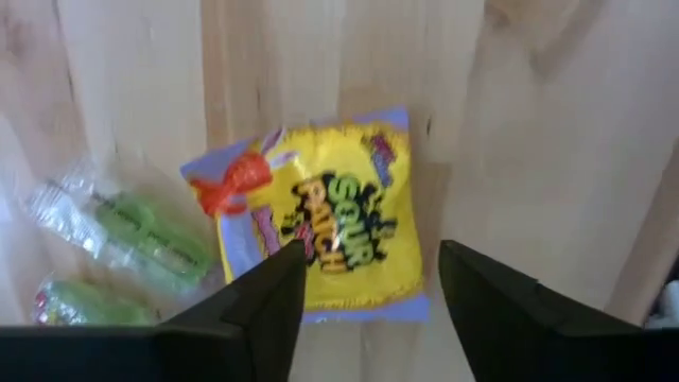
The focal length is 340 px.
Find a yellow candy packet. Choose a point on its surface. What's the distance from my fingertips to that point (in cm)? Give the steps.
Where the fingertips would meet: at (374, 254), depth ~ 11.0 cm
Yellow candy packet: at (308, 184), depth ~ 11.9 cm
Forward = object depth - fingertip depth = 11.9 - 11.0 = 0.9 cm
Right of the fingertips ~ -2.2 cm
Down from the fingertips ~ -2.3 cm
Total distance = sqrt(forward**2 + right**2 + down**2) = sqrt(0.9**2 + (-2.2)**2 + (-2.3)**2) = 3.3 cm
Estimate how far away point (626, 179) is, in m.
0.129
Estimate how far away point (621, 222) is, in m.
0.136
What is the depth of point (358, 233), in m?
0.124
